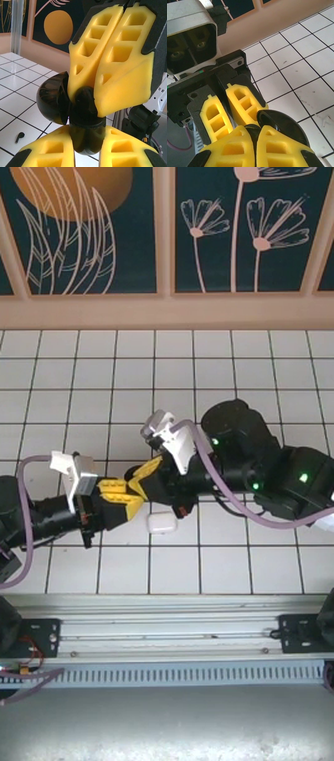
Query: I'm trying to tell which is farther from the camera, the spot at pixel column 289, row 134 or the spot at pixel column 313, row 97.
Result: the spot at pixel column 313, row 97
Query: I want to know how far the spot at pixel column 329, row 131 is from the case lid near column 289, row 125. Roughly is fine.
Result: 329 mm
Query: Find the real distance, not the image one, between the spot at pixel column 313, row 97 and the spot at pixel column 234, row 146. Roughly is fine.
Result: 395 mm
